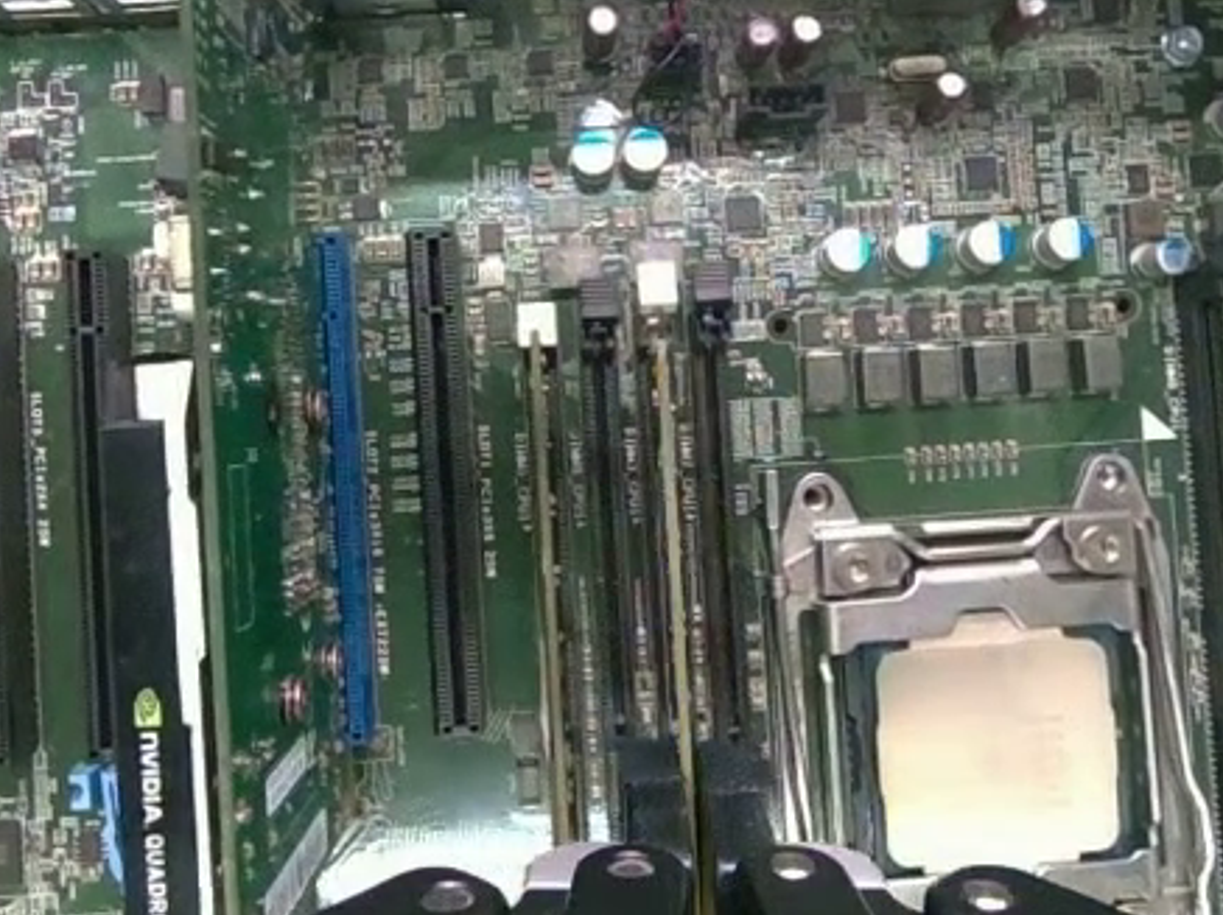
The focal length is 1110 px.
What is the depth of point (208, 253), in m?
0.136
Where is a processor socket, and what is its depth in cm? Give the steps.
Location: (989, 700)
Opposite edges: (777, 714), (1182, 687)
Size in the image = sqrt((1182 - 777)^2 + (714 - 687)^2) = 406 px
True size: about 7.6 cm
Distance = focal length * true size / size in the image = 1110 * 7.6 / 406 = 20.8 cm
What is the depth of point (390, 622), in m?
0.203
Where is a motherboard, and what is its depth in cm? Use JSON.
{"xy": [432, 99], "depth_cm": 20.8}
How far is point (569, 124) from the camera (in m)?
0.208
